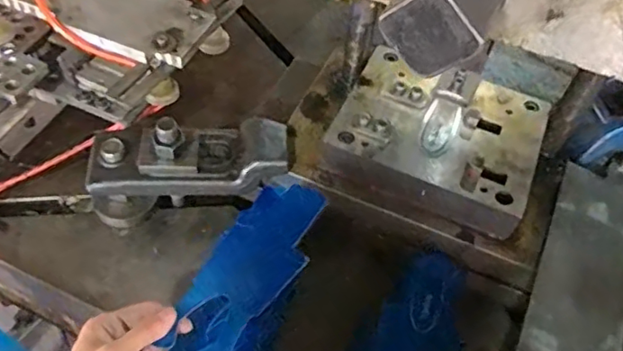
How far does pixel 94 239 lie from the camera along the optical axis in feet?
1.94

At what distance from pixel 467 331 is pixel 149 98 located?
0.39m

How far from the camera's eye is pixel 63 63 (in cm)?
59.0

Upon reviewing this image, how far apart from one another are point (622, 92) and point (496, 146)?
0.16m

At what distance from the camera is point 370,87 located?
59.1 cm

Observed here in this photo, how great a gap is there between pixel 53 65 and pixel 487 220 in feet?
1.60

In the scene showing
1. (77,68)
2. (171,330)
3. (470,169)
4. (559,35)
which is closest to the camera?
(559,35)

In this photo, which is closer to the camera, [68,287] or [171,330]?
[171,330]

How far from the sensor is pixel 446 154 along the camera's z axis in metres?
0.55

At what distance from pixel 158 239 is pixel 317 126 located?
20.8cm

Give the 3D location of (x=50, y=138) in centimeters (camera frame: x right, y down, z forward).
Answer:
(-30.8, -4.4, 66.7)

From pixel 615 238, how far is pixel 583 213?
36mm

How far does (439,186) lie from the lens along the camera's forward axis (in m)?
0.53

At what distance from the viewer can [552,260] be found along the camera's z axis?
523 mm

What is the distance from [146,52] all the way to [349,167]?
0.22 metres

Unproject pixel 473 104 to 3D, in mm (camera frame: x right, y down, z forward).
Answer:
(169, -74, 591)

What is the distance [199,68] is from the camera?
0.80 metres

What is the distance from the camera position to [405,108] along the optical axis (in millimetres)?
578

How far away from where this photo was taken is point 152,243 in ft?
1.96

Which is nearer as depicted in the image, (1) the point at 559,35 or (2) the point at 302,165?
(1) the point at 559,35

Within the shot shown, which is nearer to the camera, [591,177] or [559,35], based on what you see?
[559,35]

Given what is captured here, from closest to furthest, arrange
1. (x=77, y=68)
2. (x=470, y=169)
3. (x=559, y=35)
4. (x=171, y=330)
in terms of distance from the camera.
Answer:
1. (x=559, y=35)
2. (x=171, y=330)
3. (x=470, y=169)
4. (x=77, y=68)

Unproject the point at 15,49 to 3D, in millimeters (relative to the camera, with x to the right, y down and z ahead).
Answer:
(-307, -131, 587)
